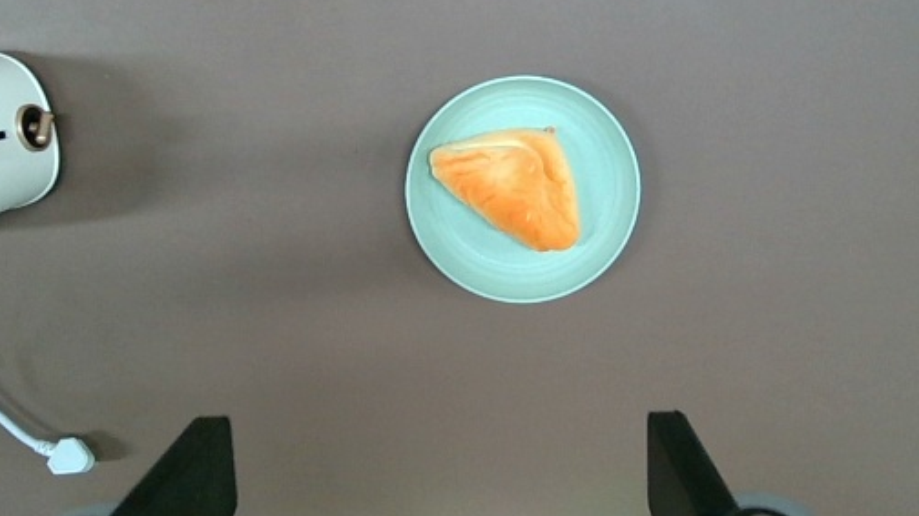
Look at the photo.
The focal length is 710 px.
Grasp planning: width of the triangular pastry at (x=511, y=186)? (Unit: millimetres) 107 millimetres.
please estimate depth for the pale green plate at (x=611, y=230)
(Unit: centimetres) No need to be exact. 62 centimetres.
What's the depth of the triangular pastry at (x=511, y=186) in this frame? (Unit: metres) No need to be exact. 0.58 metres.
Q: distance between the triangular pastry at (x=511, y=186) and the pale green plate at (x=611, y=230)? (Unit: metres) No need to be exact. 0.10 metres.
